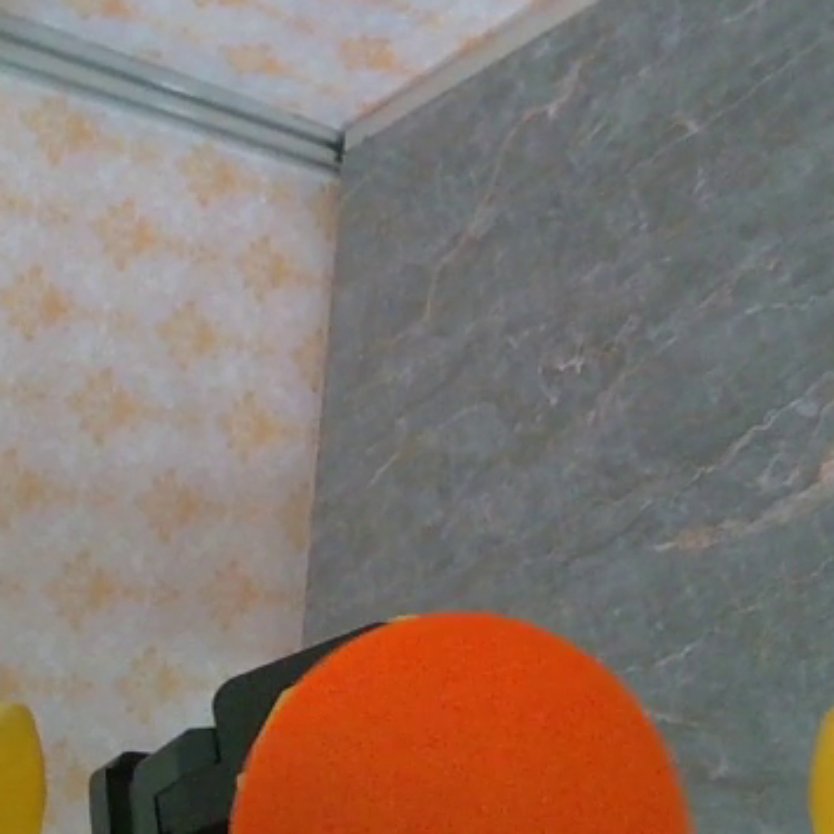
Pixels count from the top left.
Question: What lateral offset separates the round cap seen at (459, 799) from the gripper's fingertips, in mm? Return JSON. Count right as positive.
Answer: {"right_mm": 3}

